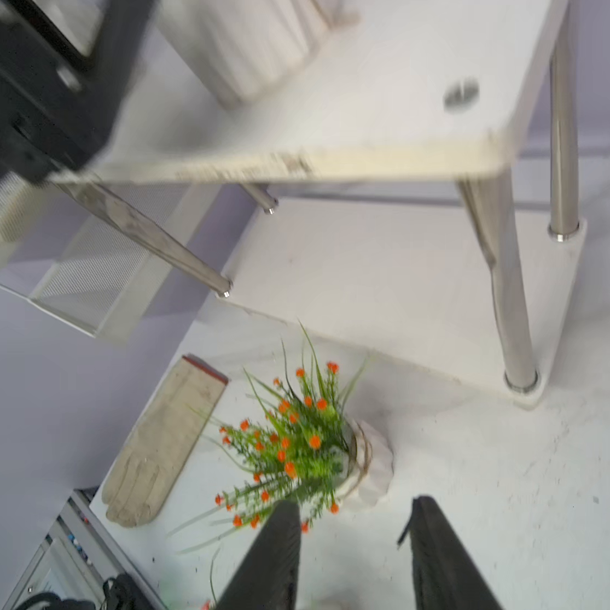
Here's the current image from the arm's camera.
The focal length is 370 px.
Q1. The gripper must shift which way to line up with the white pot at pixel (245, 36), left or right?
A1. Left.

Q2. how much further does the gripper need to advance to be level with the white pot at pixel (245, 36)
I need it in inches.
A2. 6.3 inches.

